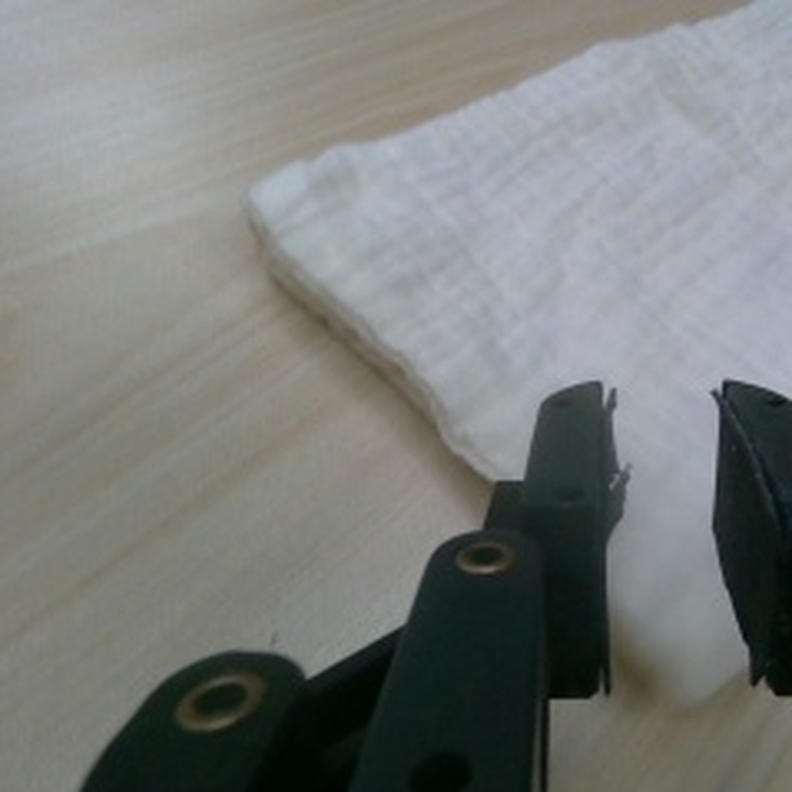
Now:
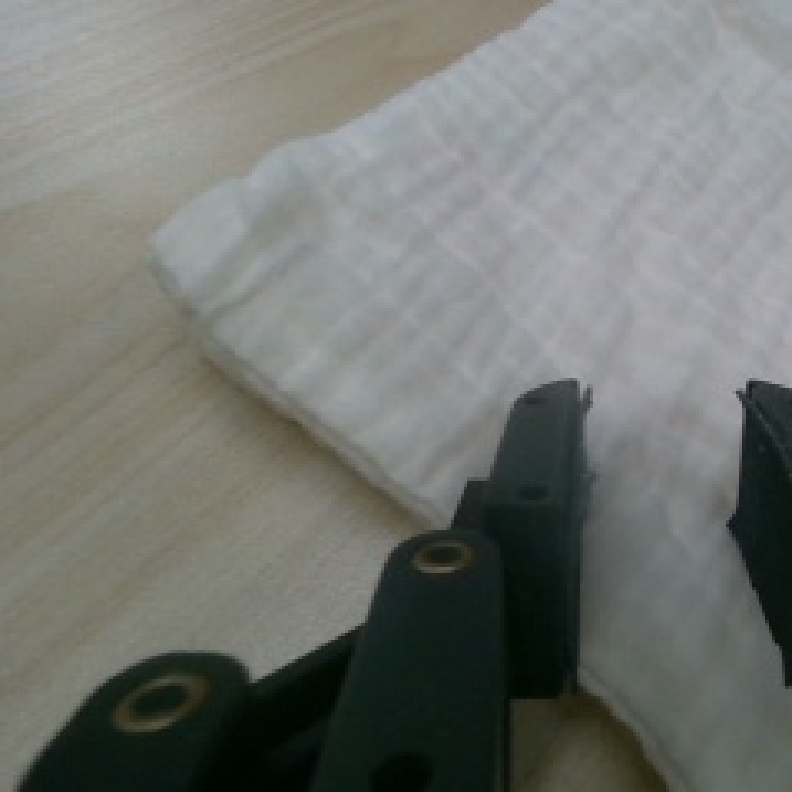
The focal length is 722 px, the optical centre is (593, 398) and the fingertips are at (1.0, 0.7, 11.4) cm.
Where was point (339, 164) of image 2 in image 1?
[374, 158]
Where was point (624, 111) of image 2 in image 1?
[579, 147]
